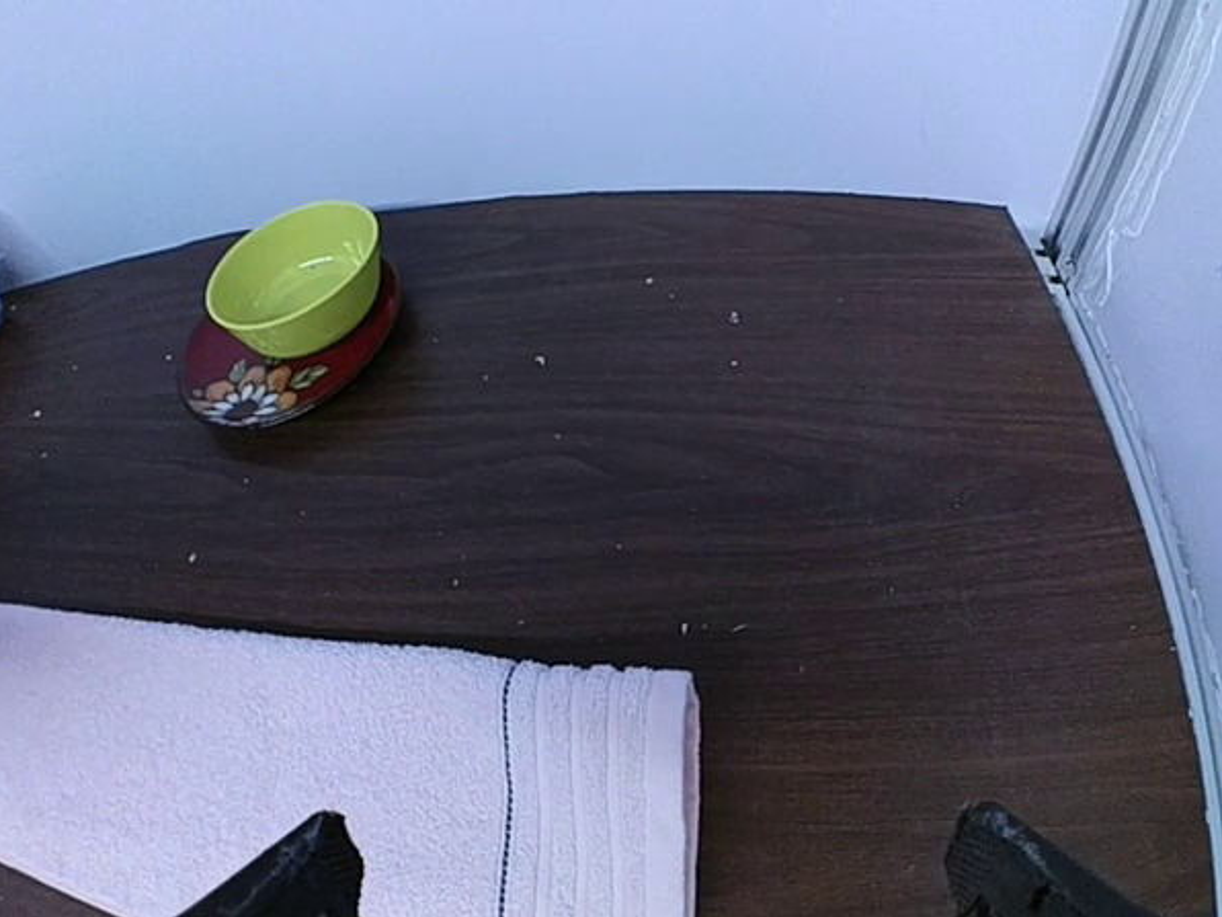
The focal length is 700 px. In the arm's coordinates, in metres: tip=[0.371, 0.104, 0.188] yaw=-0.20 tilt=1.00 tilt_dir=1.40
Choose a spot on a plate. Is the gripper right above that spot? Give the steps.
Plate: at (232, 384)
Where the gripper would land: (677, 880)
Error right in the image ≈ -0.265 m
Error up in the image ≈ 0.256 m
Image right, in the arm's axes = (cos(yaw), sin(yaw)) = (cos(-0.20), sin(-0.20)) = (0.980, -0.199)
Image up, in the arm's axes = (-sin(yaw), cos(yaw)) = (0.199, 0.980)
Move = error right × image right + error up × image up = -0.265 × (0.980, -0.199) + 0.256 × (0.199, 0.980) = (-0.209, 0.304) m
Goal = tip + move = (0.371, 0.104) + (-0.209, 0.304) = (0.162, 0.408) m
Length of the move = √((-0.209)² + 0.304²) = 0.369 m
Lined up (within 0.02 m)? 0.369 ≥ 0.02, so no
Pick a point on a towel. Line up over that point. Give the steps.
Towel: at (519, 799)
Where the gripper would land: (677, 880)
Error right in the image ≈ -0.061 m
Error up in the image ≈ 0.031 m
Image right, in the arm's axes = (cos(yaw), sin(yaw)) = (cos(-0.20), sin(-0.20)) = (0.980, -0.199)
Image up, in the arm's axes = (-sin(yaw), cos(yaw)) = (0.199, 0.980)
Move = error right × image right + error up × image up = -0.061 × (0.980, -0.199) + 0.031 × (0.199, 0.980) = (-0.054, 0.043) m
Goal = tip + move = (0.371, 0.104) + (-0.054, 0.043) = (0.317, 0.147) m
Length of the move = √((-0.054)² + 0.043²) = 0.069 m
Lined up already (within 0.02 m)? 0.069 ≥ 0.02, so no
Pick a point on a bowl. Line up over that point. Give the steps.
Bowl: at (292, 288)
Where the gripper would land: (677, 880)
Error right in the image ≈ -0.236 m
Error up in the image ≈ 0.322 m
Image right, in the arm's axes = (cos(yaw), sin(yaw)) = (cos(-0.20), sin(-0.20)) = (0.980, -0.199)
Image up, in the arm's axes = (-sin(yaw), cos(yaw)) = (0.199, 0.980)
Move = error right × image right + error up × image up = -0.236 × (0.980, -0.199) + 0.322 × (0.199, 0.980) = (-0.167, 0.363) m
Goal = tip + move = (0.371, 0.104) + (-0.167, 0.363) = (0.204, 0.467) m
Length of the move = √((-0.167)² + 0.363²) = 0.400 m
Lined up already (within 0.02 m)? 0.400 ≥ 0.02, so no
